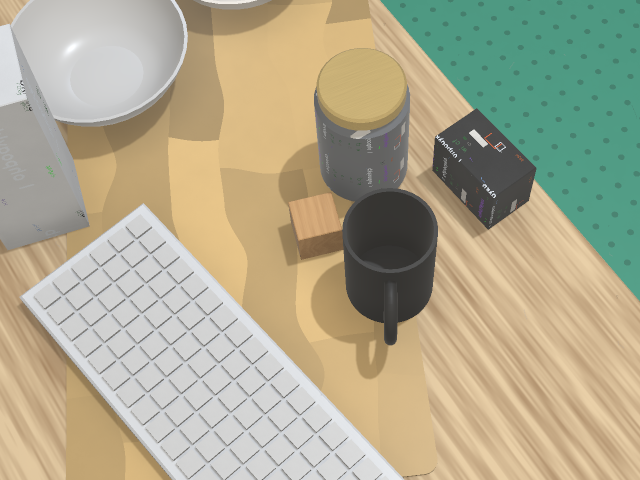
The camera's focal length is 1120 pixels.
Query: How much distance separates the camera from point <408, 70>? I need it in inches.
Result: 40.5 inches.
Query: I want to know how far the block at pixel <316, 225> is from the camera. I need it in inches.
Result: 36.1 inches.
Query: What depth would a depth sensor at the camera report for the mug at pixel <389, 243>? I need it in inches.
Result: 36.9 inches.
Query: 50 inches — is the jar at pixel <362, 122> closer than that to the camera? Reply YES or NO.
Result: YES.
